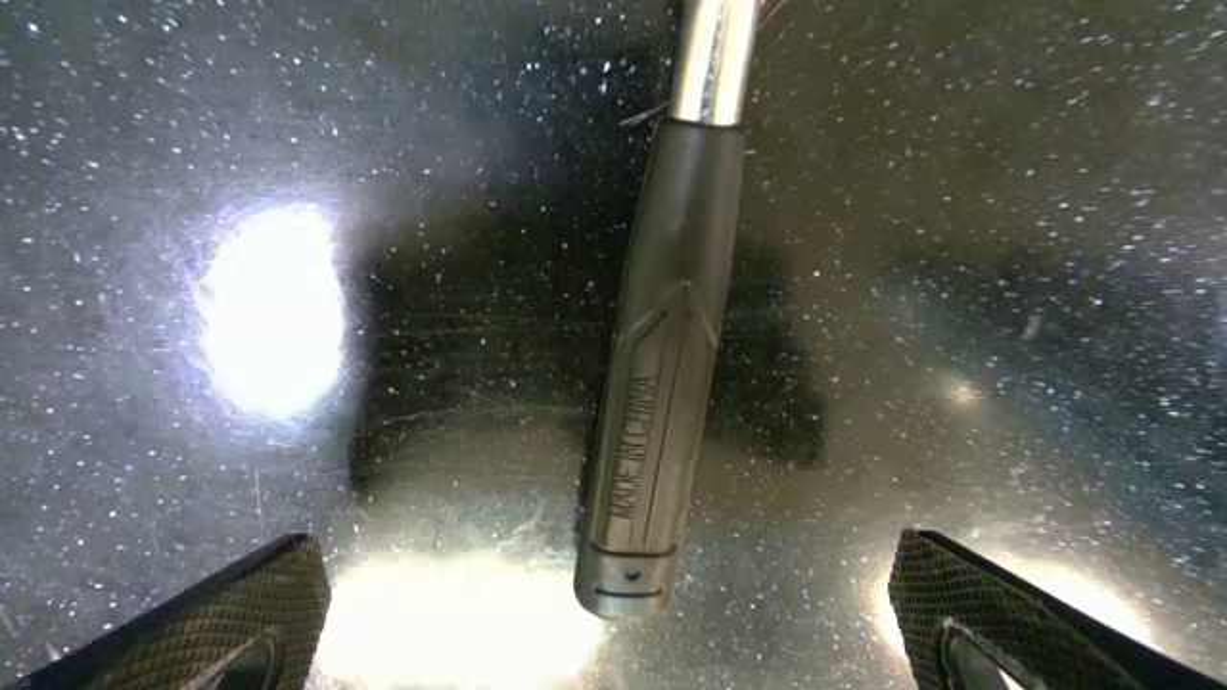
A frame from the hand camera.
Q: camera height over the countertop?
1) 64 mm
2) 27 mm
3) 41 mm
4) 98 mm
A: 4
